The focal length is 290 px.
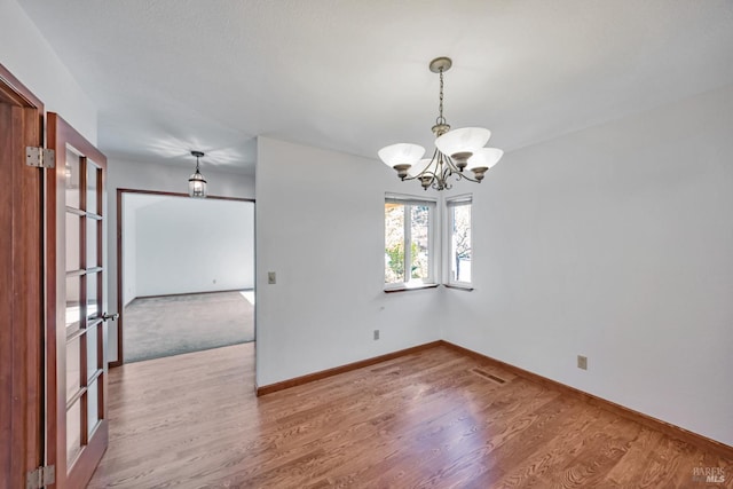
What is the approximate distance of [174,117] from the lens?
2.32 m

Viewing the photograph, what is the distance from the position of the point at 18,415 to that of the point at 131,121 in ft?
6.97

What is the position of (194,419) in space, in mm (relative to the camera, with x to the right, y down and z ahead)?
(-1384, 1407, 2344)

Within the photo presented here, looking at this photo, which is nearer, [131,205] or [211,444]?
[211,444]

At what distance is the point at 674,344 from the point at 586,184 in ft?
4.44

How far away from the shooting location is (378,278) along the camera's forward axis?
3.44 m

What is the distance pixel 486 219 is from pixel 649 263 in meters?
1.46

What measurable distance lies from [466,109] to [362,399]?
256 centimetres

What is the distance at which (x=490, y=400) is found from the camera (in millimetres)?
2600

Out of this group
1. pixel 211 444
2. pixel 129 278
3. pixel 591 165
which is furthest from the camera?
pixel 129 278

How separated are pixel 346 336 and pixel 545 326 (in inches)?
79.4

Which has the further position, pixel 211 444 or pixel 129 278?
pixel 129 278

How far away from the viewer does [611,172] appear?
2.41m

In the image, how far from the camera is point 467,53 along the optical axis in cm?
153

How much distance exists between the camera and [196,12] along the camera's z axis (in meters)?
1.26

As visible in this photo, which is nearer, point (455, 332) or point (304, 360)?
point (304, 360)

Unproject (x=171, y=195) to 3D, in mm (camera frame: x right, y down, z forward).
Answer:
(-2506, -632, 3746)

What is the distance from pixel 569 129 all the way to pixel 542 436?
98.7 inches

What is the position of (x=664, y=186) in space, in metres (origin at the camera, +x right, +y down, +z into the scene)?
(2.19, -0.43, 2.15)

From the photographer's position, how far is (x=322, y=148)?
3033mm

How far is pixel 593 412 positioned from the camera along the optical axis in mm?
2404

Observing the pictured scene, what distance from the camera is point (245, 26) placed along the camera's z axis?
53.2 inches

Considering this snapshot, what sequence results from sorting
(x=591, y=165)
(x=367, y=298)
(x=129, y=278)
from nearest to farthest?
(x=591, y=165) → (x=367, y=298) → (x=129, y=278)
